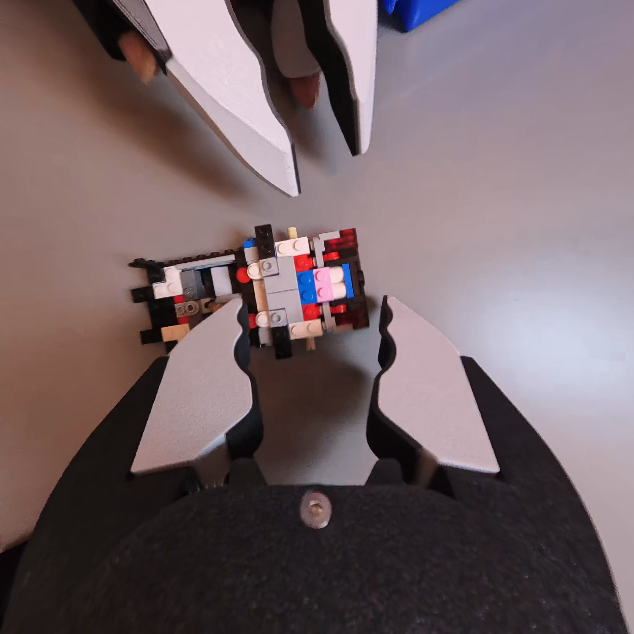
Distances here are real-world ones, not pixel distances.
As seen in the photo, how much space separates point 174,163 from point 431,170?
0.467 ft

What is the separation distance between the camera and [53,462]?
6.93 inches

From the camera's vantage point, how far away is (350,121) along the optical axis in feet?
0.365

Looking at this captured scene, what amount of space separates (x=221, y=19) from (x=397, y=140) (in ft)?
0.315

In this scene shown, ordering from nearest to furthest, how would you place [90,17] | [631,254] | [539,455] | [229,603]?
[229,603]
[539,455]
[90,17]
[631,254]

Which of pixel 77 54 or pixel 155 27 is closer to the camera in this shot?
pixel 155 27

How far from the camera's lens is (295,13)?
0.112 metres

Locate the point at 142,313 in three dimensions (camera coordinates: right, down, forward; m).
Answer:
(-0.105, -0.002, 0.164)

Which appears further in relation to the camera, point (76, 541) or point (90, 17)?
point (90, 17)

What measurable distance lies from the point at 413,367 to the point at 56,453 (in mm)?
229

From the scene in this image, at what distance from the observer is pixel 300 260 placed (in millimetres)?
135

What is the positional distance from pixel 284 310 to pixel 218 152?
0.099m

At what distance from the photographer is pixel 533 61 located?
0.137 m

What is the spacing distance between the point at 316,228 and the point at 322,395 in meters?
0.095

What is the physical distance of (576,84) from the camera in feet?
0.446

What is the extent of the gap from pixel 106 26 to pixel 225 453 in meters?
0.131

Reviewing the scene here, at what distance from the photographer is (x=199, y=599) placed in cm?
4.0

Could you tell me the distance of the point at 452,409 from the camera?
0.239ft

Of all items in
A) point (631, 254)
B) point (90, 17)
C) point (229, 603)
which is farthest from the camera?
point (631, 254)

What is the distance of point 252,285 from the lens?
0.467 feet

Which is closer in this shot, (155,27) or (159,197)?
(155,27)

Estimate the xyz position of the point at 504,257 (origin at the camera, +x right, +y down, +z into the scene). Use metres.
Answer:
(0.098, -0.031, 0.144)

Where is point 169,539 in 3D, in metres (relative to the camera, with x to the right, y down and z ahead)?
(-0.025, 0.037, 0.046)
